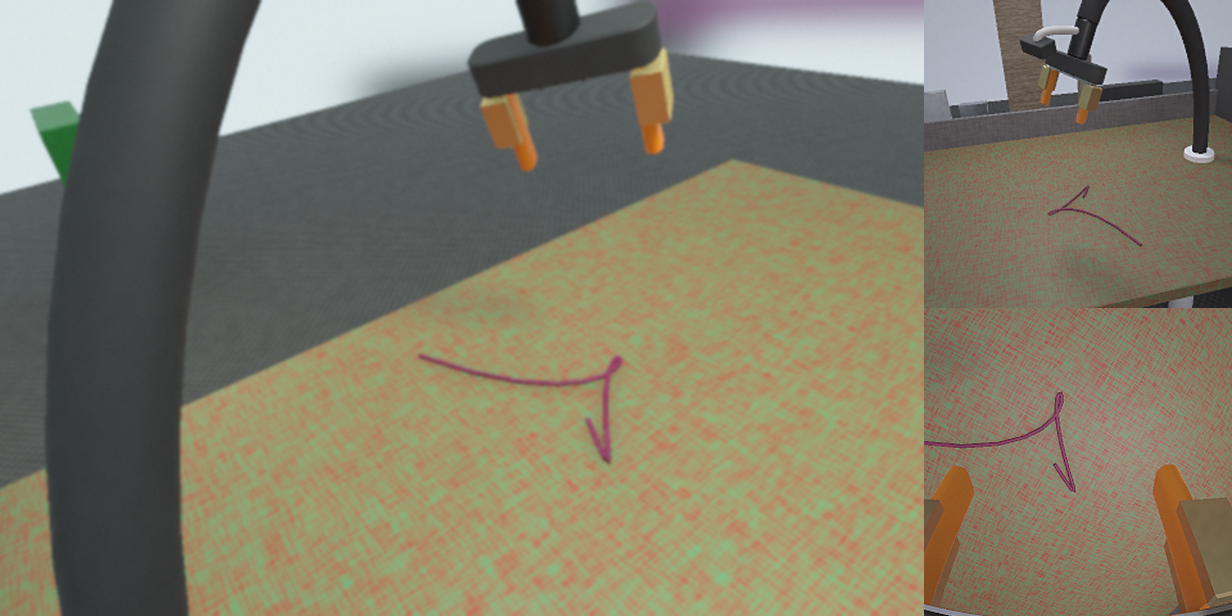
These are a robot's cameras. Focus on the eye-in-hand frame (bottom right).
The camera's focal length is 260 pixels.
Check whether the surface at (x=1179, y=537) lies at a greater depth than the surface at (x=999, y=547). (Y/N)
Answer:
N
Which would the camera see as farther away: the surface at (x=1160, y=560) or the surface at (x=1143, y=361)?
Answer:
surface at (x=1160, y=560)
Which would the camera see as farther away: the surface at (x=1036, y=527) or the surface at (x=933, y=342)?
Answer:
surface at (x=1036, y=527)
